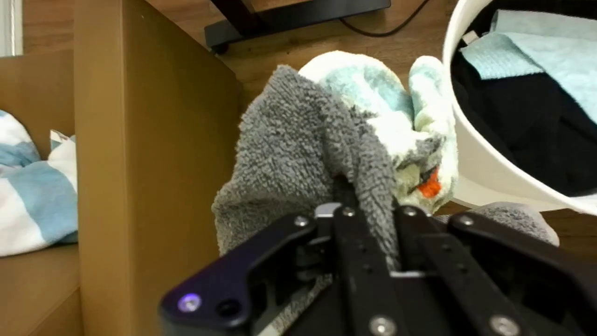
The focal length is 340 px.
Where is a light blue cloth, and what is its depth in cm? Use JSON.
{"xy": [535, 42], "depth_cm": 54.9}
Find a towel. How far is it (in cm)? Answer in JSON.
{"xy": [38, 182], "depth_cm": 77.2}
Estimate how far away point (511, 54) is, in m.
0.555
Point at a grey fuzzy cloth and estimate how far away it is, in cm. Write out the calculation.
Position in the image: (309, 143)
Edge pixels: (236, 158), (393, 173)
Apparent span = sqrt((393 - 236)**2 + (173 - 158)**2) = 158 px
Physical span ~ 7.0 cm
Depth = focal length * physical span / apparent span = 340 * 7.0 / 158 = 15.1 cm
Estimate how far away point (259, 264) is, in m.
0.099
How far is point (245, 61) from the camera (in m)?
1.284
